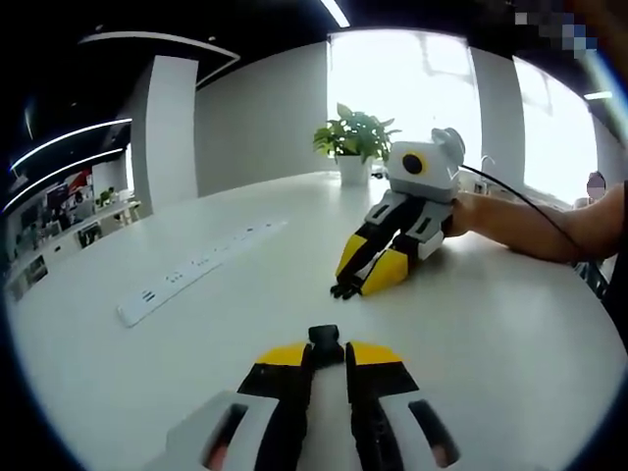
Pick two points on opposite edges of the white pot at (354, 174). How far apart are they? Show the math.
Actual span: about 12.5 cm
Edges: (340, 170), (370, 170)
Span in pixels = 370 - 340 = 30 px
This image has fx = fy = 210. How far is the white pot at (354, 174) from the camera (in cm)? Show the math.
Depth = focal length * actual span / span in pixels = 210 * 12.5 / 30 = 87.5 cm
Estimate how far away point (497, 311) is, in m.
0.138
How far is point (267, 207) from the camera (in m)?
0.506
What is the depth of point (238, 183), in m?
2.694
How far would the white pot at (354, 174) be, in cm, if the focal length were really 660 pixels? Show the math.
Depth = focal length * actual span / span in pixels = 660 * 12.5 / 30 = 275.0 cm
